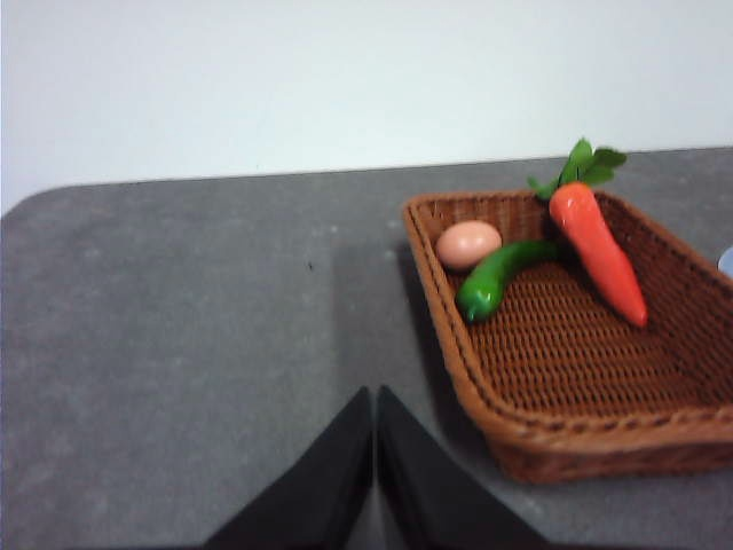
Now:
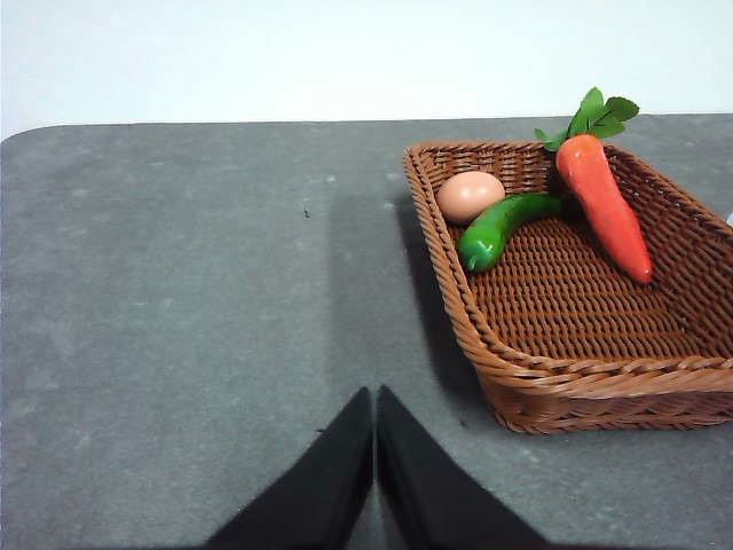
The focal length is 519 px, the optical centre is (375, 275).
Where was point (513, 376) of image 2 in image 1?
[513, 435]
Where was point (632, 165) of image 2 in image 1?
[624, 211]
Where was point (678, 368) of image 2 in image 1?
[671, 420]
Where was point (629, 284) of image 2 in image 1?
[626, 328]
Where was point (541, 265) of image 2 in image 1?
[539, 311]
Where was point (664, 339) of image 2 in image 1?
[663, 384]
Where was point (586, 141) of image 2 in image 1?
[577, 190]
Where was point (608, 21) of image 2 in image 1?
[595, 67]
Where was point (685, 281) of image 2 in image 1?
[680, 324]
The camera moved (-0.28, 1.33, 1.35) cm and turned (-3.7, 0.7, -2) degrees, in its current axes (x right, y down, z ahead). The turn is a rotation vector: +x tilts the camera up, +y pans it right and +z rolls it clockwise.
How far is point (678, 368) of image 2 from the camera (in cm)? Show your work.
Match in image 1: (671, 420)
Lens distortion: small
With the camera's turn undone = (671, 420) rotated by (3.7, -0.7, 2) degrees = (653, 393)
Disparity in x = 653 − 678 = -25 px
Pixels from centre = 653 − 375 = 278 px
Depth = (focal length × move right − pixels from centre × move ahead) / disparity = (519 × (-0.28) − 278 × 1.35) / (-25) = (-145.32 − 375.3) / (-25) = -520.62 / (-25) = 20.8 cm
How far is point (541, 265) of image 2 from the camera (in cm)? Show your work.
Match in image 1: (539, 311)
Lens distortion: small
With the camera's turn undone = (539, 311) rotated by (3.7, -0.7, 2) degrees = (531, 283)
Disparity in y = 283 − 265 = 18 px
Pixels from centre = 283 − 275 = 8 px
Depth = (focal length × move down − pixels from centre × move ahead) / disparity = (519 × 1.33 − 8 × 1.35) / 18 = (690.27 − 10.8) / 18 = 679.47 / 18 = 37.7 cm
